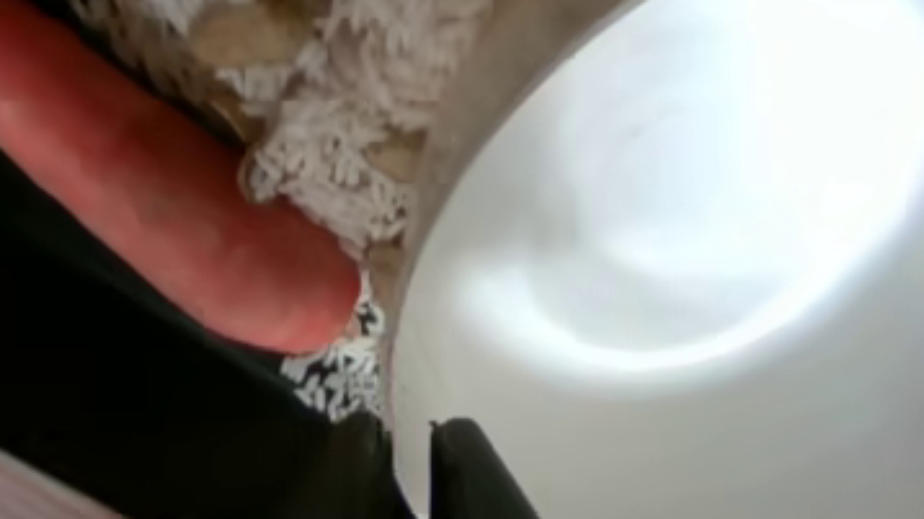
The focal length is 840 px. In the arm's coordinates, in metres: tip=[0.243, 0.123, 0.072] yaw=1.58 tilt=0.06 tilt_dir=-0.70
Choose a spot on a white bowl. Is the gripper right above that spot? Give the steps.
White bowl: pixel (798, 233)
Where the gripper would land: (421, 182)
Gap right in the image ~ 0.070 m
Gap up in the image ~ -0.011 m
Image right, in the arm's axes = (cos(yaw), sin(yaw)) = (cos(1.58), sin(1.58)) = (-0.009, 1.000)
Image up, in the arm's axes = (-sin(yaw), cos(yaw)) = (-1.000, -0.009)
Move = gap right * image right + gap up * image up = 0.070 * (-0.009, 1.000) + (-0.011) * (-1.000, -0.009) = (0.010, 0.070) m
Target = tip + move = (0.243, 0.123) + (0.010, 0.070) = (0.253, 0.193) m
Length of the move = sqrt(0.010**2 + 0.070**2) = 0.071 m
Lined up (within 0.02 m)? 0.071 >= 0.02, so no
